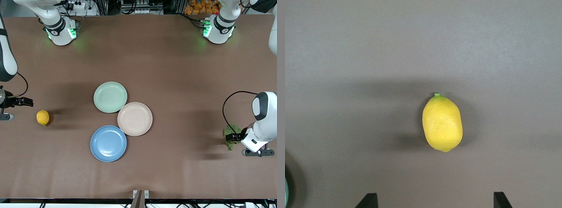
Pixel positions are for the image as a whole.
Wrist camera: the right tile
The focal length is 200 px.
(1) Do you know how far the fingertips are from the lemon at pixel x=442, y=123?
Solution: Roughly 5.2 in.
